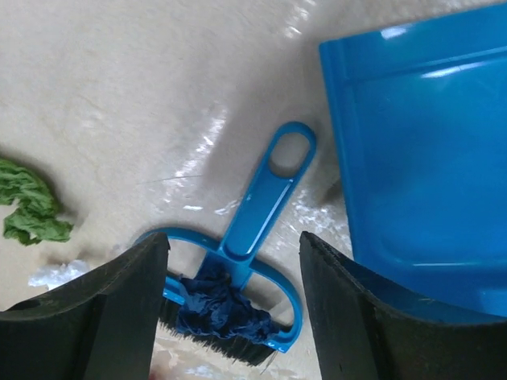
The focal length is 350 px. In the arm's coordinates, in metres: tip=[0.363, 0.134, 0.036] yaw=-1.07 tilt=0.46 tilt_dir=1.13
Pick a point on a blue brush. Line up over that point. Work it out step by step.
Blue brush: pixel (230, 255)
Where the gripper would land: (246, 230)
Gap right in the image: about -0.008 m
Gap up in the image: about -0.015 m
Image right, in the arm's axes = (cos(yaw), sin(yaw)) = (cos(-1.07), sin(-1.07)) = (0.480, -0.877)
Image up, in the arm's axes = (-sin(yaw), cos(yaw)) = (0.877, 0.480)
Move = gap right * image right + gap up * image up = -0.008 * (0.480, -0.877) + (-0.015) * (0.877, 0.480) = (-0.017, 0.000) m
Target = tip + move = (0.363, 0.134) + (-0.017, 0.000) = (0.346, 0.134) m
Length of the move = sqrt((-0.017)^2 + 0.000^2) = 0.017 m
Already lined up (within 0.02 m)? 0.017 < 0.02, so yes
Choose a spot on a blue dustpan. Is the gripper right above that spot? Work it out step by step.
Blue dustpan: pixel (448, 86)
Where the gripper would land: (246, 230)
Gap right in the image: about 0.072 m
Gap up in the image: about 0.071 m
Image right, in the arm's axes = (cos(yaw), sin(yaw)) = (cos(-1.07), sin(-1.07)) = (0.480, -0.877)
Image up, in the arm's axes = (-sin(yaw), cos(yaw)) = (0.877, 0.480)
Move = gap right * image right + gap up * image up = 0.072 * (0.480, -0.877) + 0.071 * (0.877, 0.480) = (0.097, -0.029) m
Target = tip + move = (0.363, 0.134) + (0.097, -0.029) = (0.460, 0.105) m
Length of the move = sqrt(0.097^2 + (-0.029)^2) = 0.101 m
Lined up (within 0.02 m)? 0.101 >= 0.02, so no
